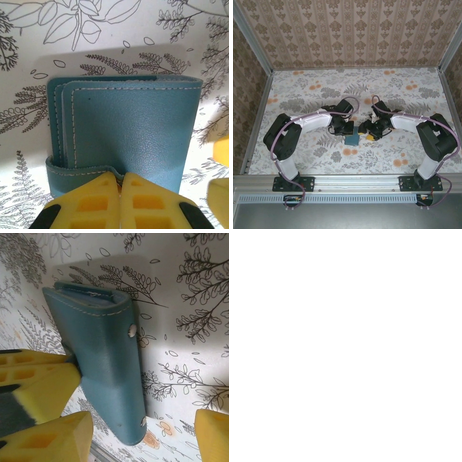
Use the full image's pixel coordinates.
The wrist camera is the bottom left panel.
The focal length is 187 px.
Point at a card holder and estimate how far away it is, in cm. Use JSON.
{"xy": [107, 357], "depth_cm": 9.1}
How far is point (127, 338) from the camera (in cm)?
9.0
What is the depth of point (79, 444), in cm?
7.6
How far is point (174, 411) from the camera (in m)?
0.122
